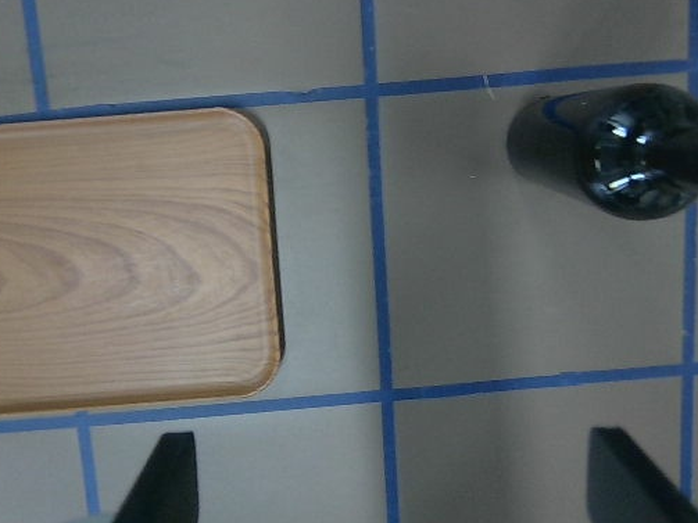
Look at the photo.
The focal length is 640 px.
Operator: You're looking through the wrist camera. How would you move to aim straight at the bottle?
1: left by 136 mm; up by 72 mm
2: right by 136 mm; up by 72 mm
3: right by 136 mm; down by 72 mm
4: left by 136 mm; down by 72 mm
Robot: 2
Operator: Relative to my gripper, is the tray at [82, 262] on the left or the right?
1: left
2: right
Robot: 1
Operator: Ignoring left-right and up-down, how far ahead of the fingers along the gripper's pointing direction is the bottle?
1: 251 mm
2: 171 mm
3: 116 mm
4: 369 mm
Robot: 2
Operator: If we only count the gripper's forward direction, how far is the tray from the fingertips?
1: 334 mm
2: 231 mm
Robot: 1
